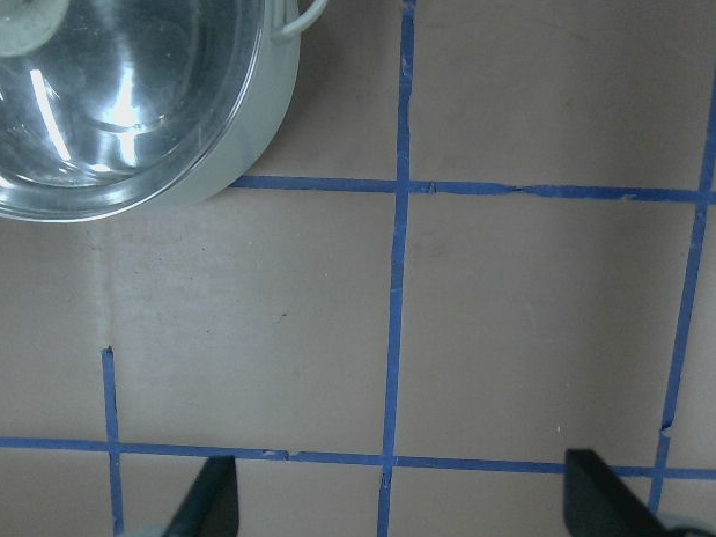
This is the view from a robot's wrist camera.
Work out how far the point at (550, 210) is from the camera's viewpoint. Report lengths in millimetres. 424mm
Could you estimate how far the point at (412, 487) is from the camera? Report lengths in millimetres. 479mm
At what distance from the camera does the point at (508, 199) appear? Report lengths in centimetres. 42.4cm
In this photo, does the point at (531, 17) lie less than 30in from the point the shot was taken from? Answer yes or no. Yes
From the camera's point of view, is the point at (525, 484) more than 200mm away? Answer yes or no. Yes
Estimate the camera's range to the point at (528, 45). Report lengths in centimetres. 40.0cm
